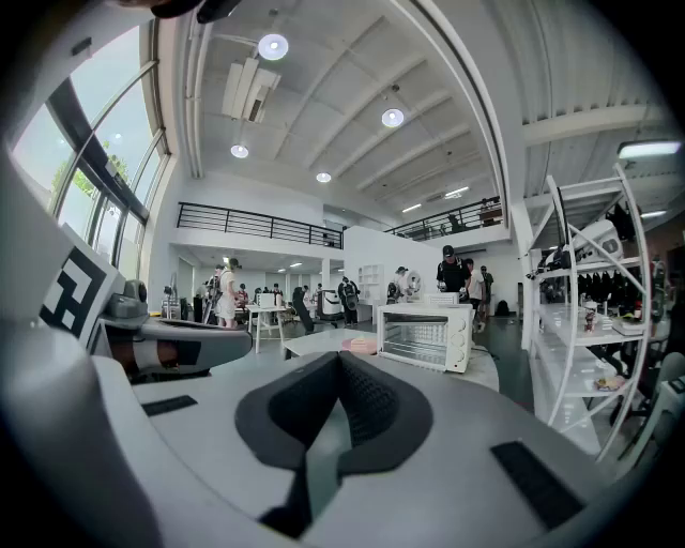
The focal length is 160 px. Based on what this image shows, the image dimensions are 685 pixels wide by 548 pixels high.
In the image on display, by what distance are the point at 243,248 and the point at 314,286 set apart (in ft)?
10.25

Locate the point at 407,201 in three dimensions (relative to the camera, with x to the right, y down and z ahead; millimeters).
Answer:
(2938, -3130, 6610)

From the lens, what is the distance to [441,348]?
747 mm

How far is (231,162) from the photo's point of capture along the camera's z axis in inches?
165.33

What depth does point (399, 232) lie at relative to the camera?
20.245 feet

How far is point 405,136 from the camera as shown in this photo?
3804 mm

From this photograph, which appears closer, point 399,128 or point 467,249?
point 399,128

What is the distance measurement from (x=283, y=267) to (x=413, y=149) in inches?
246.22

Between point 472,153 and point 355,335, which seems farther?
point 472,153

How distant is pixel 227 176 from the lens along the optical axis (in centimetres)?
435.6

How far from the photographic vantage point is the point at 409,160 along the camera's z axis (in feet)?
14.83

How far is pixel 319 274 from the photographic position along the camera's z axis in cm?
683.4

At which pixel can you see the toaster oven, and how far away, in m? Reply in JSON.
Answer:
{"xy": [425, 337], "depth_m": 0.849}

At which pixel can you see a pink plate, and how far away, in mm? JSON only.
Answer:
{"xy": [363, 346], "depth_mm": 891}

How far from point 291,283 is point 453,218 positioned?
634.9 cm

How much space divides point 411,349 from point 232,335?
91.6 cm

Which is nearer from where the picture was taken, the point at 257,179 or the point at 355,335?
the point at 355,335

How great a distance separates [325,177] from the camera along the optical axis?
16.711 feet

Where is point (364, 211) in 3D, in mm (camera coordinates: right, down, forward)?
(1005, -2642, 6790)
